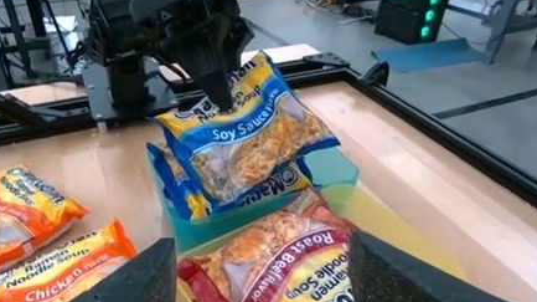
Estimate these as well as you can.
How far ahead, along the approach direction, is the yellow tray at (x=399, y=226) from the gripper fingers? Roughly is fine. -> 21 cm
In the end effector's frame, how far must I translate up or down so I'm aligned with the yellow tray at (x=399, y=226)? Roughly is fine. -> Down by 9 cm
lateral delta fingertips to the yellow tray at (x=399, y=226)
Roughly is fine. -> Right by 14 cm
